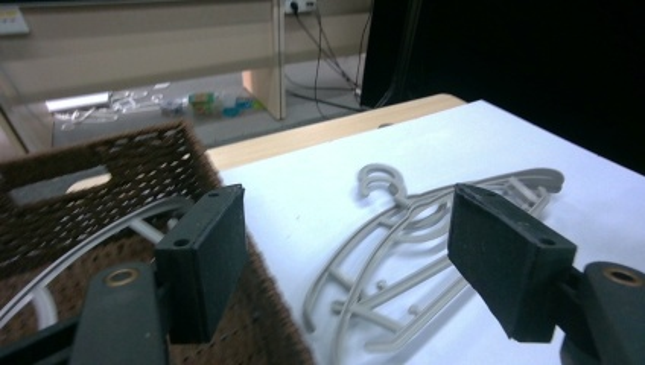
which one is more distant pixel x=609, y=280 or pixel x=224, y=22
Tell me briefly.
The farther one is pixel x=224, y=22.
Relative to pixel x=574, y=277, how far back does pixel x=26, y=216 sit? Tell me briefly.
The gap is 247 millimetres.
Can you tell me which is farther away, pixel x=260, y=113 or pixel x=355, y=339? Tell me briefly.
Farther: pixel x=260, y=113
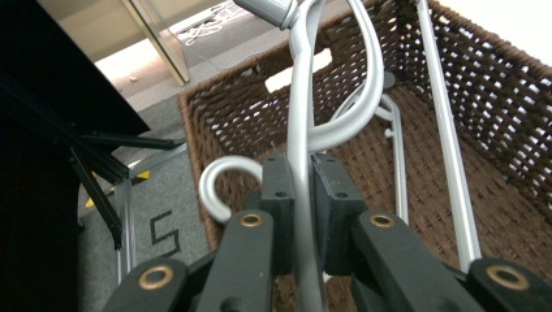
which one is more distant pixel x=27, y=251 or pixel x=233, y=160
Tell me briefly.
The farther one is pixel x=27, y=251.
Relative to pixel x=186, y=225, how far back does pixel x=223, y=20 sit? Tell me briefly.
The gap is 919 millimetres.
